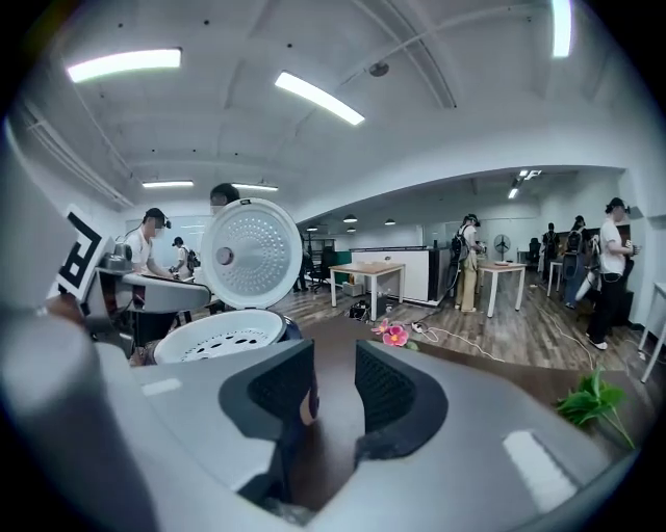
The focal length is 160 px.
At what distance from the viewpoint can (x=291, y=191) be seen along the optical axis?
537.0 centimetres

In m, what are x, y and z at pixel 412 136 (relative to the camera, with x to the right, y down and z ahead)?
(1.349, -2.265, 2.155)

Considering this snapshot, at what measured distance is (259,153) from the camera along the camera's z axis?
328.7 centimetres

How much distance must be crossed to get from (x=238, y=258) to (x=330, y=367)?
0.411 metres

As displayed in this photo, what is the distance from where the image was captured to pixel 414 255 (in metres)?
2.528

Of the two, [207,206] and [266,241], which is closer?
[266,241]

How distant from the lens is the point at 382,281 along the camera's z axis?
9.846 ft

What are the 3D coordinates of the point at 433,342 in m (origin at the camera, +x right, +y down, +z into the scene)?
(1.086, 0.870, 1.487)

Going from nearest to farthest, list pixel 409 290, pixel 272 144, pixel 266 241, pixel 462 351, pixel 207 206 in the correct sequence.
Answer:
pixel 266 241 → pixel 462 351 → pixel 409 290 → pixel 272 144 → pixel 207 206

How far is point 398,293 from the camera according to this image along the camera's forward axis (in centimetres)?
281.8

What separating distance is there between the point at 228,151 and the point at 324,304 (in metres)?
4.338

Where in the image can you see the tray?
(219, 336)

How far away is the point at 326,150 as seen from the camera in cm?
339.9

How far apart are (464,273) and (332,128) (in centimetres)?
364.0

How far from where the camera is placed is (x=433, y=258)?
7.786 ft

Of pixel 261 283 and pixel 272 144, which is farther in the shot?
pixel 272 144

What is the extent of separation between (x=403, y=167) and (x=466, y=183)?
3199 mm

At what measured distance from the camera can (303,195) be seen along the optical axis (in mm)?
4962
